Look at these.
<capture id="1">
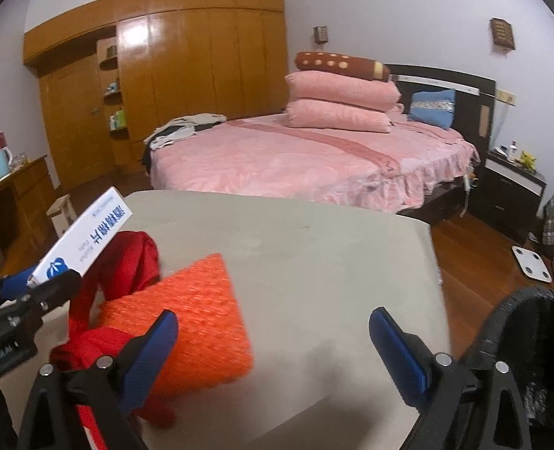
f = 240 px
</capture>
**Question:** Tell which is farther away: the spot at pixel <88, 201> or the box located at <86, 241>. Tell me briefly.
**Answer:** The spot at pixel <88, 201> is further away.

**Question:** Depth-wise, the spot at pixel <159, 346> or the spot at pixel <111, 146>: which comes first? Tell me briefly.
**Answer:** The nearer one is the spot at pixel <159, 346>.

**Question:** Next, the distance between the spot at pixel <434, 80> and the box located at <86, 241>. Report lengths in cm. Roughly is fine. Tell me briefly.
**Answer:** Straight line: 232cm.

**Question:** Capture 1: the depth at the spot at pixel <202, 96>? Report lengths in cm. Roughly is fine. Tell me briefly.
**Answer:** 271cm or so.

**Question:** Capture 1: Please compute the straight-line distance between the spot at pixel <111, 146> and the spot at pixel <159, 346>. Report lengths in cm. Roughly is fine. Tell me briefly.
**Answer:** About 369cm apart.

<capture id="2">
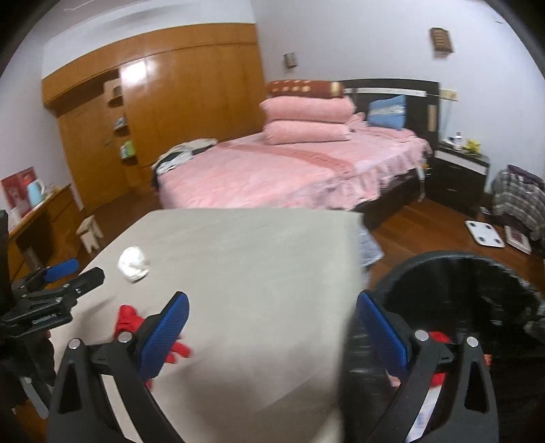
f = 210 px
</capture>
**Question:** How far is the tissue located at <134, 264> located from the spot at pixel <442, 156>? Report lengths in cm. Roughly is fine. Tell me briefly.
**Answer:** 187cm

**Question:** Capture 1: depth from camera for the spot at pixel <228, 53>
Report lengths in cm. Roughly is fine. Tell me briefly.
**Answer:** 259cm.

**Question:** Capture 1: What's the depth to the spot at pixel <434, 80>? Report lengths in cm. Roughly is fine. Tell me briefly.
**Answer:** The spot at pixel <434, 80> sits about 143cm away.

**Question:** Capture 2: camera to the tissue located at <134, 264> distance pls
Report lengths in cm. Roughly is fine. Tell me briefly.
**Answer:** 30cm, roughly.

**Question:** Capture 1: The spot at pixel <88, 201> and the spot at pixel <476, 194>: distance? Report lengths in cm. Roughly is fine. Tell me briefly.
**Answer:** My estimate is 360cm.

